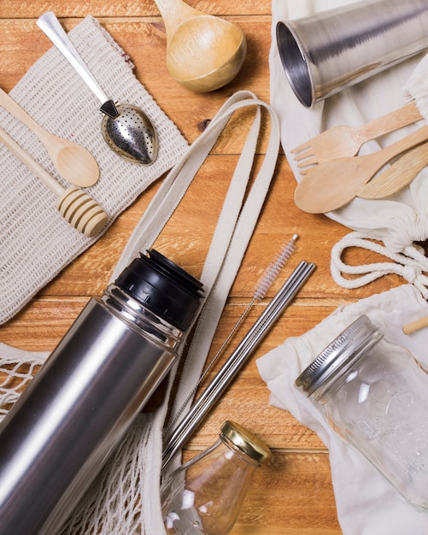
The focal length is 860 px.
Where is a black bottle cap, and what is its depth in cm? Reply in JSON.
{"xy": [162, 288], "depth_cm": 61.3}
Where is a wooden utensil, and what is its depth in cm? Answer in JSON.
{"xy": [351, 137], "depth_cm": 67.9}
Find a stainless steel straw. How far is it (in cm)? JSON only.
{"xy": [236, 361], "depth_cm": 68.5}
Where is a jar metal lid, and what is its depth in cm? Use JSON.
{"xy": [337, 355], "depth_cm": 60.5}
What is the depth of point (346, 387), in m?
0.650
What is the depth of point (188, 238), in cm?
70.6
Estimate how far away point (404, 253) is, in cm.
67.7
